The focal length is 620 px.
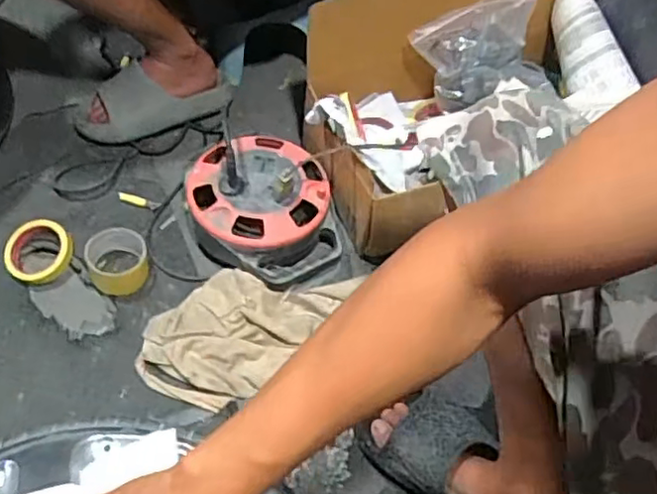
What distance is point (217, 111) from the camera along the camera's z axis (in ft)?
3.49

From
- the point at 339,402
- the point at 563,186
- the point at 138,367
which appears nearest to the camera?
the point at 563,186

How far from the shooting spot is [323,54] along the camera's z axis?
3.056 ft

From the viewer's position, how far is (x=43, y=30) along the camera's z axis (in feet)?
3.83

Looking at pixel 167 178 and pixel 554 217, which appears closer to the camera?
pixel 554 217

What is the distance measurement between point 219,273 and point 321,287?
0.15 metres

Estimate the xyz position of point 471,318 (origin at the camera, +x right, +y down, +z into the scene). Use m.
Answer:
(0.085, 0.043, 0.386)

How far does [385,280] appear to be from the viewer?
0.38m

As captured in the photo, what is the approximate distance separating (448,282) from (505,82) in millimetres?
651

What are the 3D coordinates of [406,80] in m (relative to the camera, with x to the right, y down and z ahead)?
(0.125, -0.271, 1.025)

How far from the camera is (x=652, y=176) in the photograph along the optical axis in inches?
11.21

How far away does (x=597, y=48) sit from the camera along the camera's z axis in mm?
942

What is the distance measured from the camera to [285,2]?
96.9 centimetres

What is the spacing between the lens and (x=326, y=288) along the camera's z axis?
87.7cm

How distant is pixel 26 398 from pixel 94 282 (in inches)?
6.99

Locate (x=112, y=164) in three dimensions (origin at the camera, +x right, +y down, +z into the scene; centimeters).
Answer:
(-36.2, -13.9, 101.8)

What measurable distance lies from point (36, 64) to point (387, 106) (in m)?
0.70

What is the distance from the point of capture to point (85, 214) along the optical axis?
95.4cm

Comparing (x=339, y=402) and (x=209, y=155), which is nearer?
(x=339, y=402)

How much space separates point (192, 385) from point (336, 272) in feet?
0.87

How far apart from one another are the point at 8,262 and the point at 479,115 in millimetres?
708

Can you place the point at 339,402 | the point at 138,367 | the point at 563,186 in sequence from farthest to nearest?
the point at 138,367 > the point at 339,402 > the point at 563,186

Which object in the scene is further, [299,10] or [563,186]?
[299,10]
